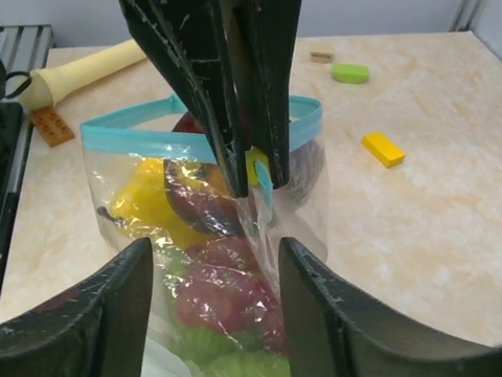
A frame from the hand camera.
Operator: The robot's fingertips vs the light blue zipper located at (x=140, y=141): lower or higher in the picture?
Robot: lower
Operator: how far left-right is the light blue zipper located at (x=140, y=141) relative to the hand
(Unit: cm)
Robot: left: 3.4
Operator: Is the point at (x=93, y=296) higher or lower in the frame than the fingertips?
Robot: lower
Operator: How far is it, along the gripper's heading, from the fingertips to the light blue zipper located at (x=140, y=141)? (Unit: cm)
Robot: 6.1
